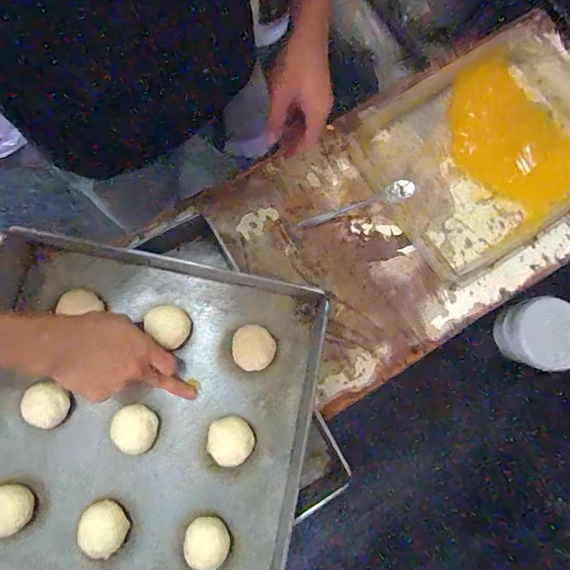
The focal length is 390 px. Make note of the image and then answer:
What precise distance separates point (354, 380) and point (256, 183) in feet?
1.116

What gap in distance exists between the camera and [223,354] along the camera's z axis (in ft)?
1.755

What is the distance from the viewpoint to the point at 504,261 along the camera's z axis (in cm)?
61.8

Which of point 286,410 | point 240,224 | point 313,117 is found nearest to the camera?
point 313,117

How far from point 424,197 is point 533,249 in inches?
7.39

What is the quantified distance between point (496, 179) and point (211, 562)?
2.201 feet

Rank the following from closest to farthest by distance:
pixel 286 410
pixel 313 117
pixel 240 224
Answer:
pixel 313 117, pixel 286 410, pixel 240 224

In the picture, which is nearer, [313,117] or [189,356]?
[313,117]

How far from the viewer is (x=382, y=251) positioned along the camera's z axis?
62.3cm

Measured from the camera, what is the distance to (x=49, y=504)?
0.491m

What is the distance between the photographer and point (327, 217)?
62.9cm

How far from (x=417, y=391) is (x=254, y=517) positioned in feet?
0.921

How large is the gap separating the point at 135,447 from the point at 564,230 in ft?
2.337

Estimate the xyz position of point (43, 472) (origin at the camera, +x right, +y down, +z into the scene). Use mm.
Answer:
(-299, 231, 497)

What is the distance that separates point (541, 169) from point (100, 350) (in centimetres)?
68.8

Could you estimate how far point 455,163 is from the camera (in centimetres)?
64.4

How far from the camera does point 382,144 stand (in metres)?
0.659

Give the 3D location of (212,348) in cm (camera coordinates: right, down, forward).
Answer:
(-9.8, 8.4, 53.2)

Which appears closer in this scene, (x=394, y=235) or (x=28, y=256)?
(x=28, y=256)

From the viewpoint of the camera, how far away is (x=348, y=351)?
600mm

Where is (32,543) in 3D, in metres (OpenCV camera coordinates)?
(-0.300, 0.306, 0.483)

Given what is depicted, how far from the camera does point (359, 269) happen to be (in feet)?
2.026

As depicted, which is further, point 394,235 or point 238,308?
point 394,235
